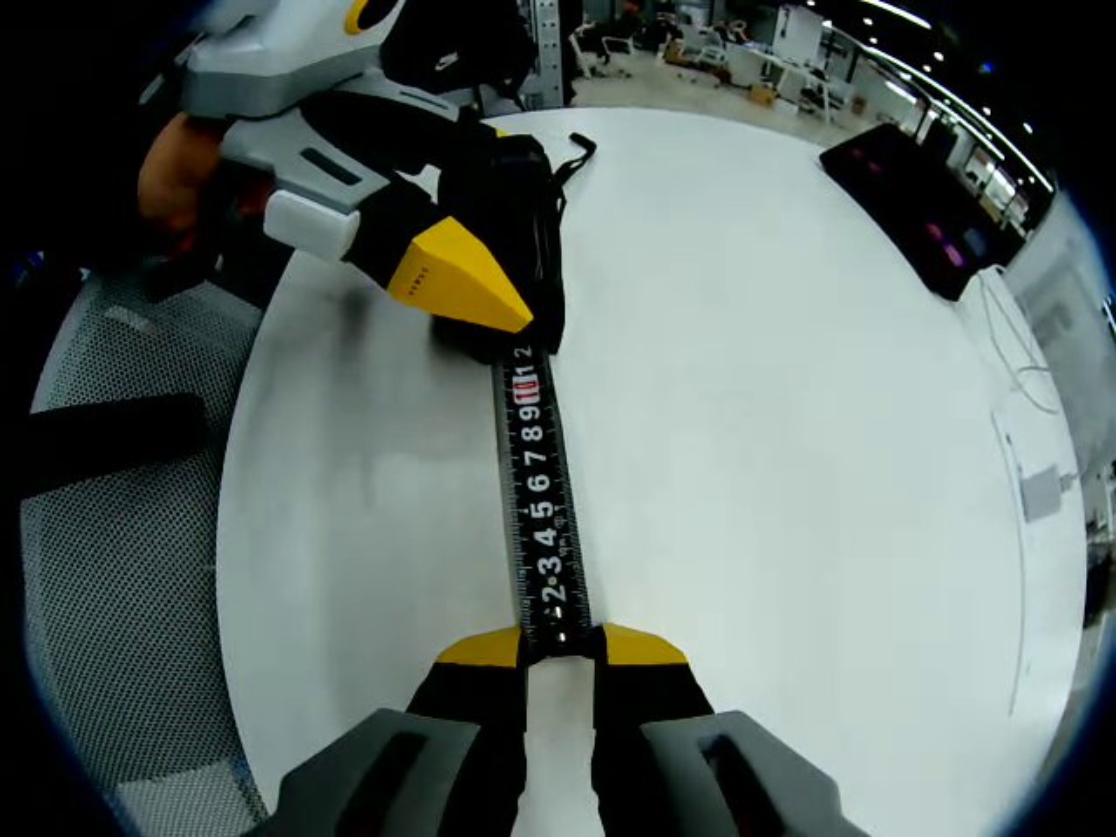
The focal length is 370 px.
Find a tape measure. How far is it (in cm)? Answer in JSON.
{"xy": [548, 574], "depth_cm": 11.3}
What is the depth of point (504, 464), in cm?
13.8
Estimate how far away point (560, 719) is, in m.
0.112
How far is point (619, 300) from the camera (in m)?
0.177
